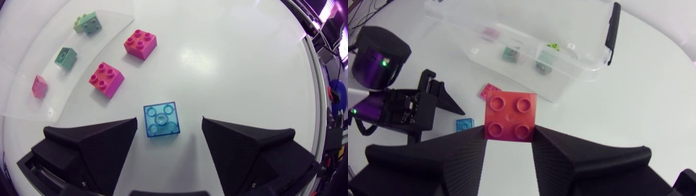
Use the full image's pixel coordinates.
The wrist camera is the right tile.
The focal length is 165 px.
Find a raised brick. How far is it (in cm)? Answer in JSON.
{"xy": [511, 117], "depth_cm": 9.9}
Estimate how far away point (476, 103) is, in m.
0.330
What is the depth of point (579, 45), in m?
0.343
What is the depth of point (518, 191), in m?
0.251
